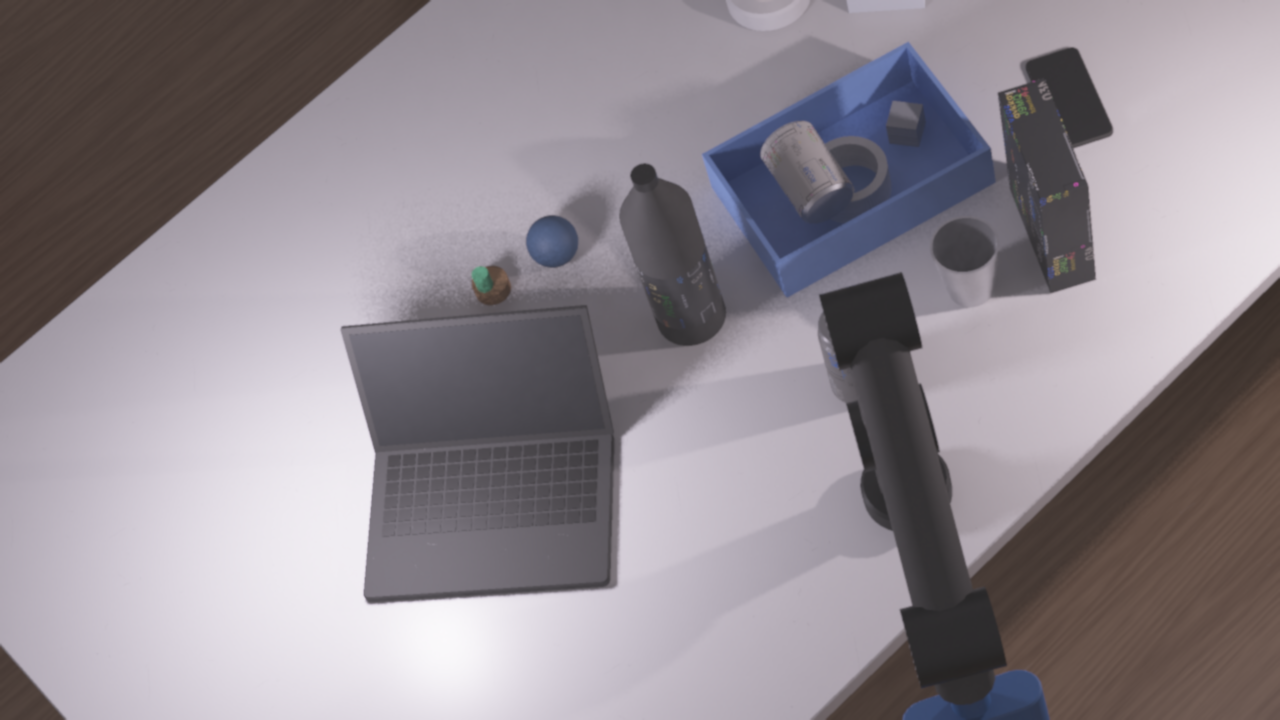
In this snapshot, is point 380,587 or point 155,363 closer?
point 380,587

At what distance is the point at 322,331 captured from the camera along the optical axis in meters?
3.27

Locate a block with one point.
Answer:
(905,124)

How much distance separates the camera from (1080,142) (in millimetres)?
3177

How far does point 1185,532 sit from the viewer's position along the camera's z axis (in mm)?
3797

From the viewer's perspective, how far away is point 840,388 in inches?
119.25

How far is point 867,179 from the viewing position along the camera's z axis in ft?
10.56

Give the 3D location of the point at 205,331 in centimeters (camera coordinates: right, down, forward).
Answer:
(-56.2, -3.7, 330.3)

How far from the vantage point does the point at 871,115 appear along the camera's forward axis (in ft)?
10.72

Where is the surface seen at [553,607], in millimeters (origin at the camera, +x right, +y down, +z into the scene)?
(-102, 291, 3001)

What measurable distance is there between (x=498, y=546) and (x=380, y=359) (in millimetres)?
265

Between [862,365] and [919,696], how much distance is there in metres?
1.31

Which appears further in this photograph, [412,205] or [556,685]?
[412,205]

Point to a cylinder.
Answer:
(482,279)

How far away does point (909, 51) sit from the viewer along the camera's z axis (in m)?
3.22

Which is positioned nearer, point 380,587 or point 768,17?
point 380,587

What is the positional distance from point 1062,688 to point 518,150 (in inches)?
44.75

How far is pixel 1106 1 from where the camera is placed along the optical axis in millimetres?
3289

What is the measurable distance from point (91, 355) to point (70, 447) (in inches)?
5.34
